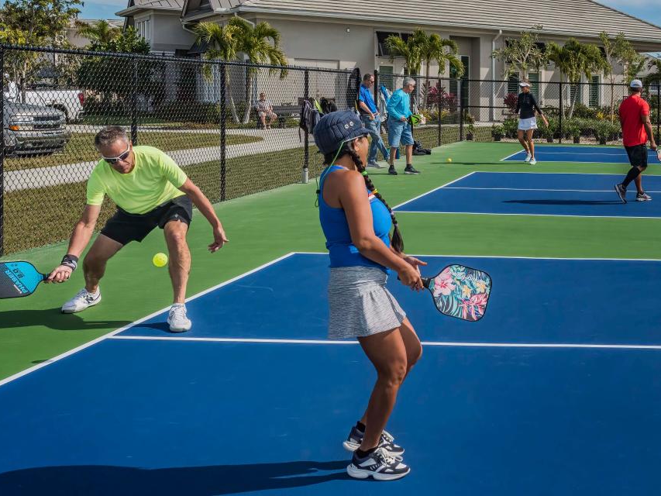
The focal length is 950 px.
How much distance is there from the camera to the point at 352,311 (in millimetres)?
4441

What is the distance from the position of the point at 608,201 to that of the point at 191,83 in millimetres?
31746

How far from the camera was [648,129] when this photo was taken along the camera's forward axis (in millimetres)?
14990

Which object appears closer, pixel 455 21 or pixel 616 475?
pixel 616 475

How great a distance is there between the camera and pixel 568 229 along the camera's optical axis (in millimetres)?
13038

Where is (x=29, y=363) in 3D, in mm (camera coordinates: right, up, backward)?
(-2116, -808, -6700)

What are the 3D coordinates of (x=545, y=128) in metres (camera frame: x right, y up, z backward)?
(7.89, 4.39, -34.97)

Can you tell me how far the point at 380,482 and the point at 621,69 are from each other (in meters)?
52.1

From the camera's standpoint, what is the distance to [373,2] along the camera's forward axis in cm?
4687

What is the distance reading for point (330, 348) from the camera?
22.9 feet

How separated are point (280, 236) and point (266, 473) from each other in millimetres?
7673

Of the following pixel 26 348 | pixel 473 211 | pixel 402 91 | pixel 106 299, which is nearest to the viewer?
pixel 26 348

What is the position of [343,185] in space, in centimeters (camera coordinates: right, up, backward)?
(6, 28, -433)

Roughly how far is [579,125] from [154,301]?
29569 mm

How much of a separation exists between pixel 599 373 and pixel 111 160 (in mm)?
3832

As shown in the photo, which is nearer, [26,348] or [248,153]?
[26,348]

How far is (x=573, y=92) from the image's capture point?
167 feet

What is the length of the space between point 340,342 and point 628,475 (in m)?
2.87

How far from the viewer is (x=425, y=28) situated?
47.5m

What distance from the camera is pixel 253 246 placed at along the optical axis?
11.5m

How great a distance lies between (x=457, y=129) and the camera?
41217 mm

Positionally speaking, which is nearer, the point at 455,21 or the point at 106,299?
the point at 106,299

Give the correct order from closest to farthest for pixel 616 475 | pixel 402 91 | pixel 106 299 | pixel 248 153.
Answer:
pixel 616 475 → pixel 106 299 → pixel 402 91 → pixel 248 153
